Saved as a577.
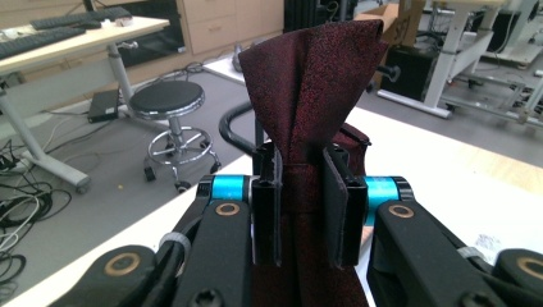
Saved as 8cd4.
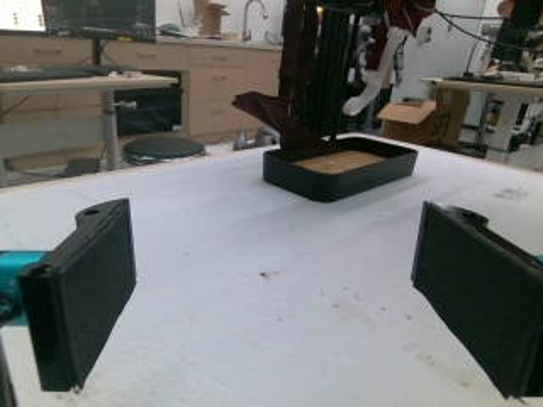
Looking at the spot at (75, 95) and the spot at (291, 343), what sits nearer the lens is the spot at (291, 343).
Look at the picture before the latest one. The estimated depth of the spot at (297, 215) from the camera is 0.1 m.
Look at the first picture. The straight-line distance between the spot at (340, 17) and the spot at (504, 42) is 1.6 m.
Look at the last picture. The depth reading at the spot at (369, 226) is 0.3 m.
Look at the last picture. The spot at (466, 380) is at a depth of 0.2 m.
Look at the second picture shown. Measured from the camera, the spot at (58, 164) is 2.3 m away.
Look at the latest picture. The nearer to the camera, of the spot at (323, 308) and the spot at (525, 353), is the spot at (525, 353).
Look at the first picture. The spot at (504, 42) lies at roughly 2.7 m from the camera.
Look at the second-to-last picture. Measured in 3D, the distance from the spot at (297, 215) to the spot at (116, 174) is 1.6 m.
